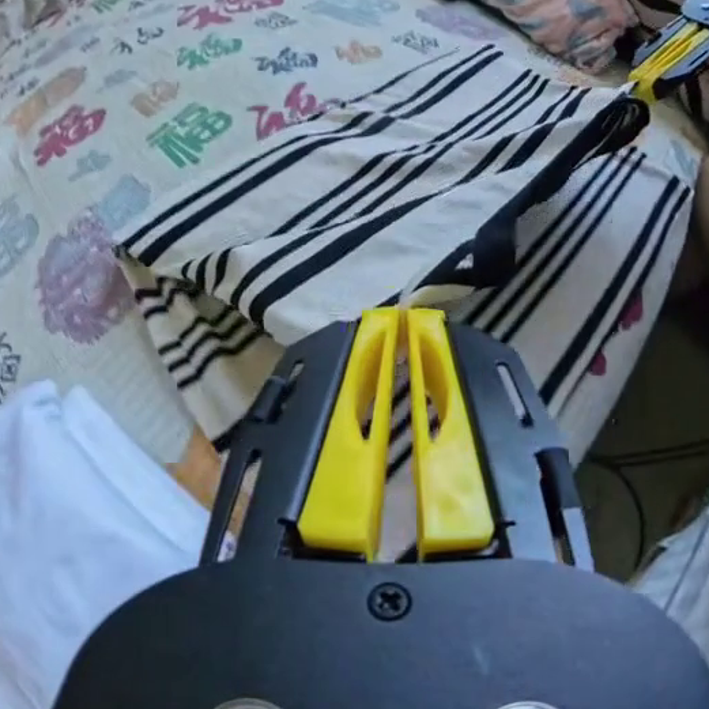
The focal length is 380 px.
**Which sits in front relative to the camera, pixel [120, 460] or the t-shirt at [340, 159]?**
pixel [120, 460]

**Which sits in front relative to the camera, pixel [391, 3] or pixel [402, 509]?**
pixel [402, 509]

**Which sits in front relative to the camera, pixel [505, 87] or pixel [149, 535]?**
pixel [149, 535]

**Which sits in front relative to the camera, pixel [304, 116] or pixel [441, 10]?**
pixel [304, 116]

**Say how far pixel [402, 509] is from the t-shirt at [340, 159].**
roughly 33.0 centimeters

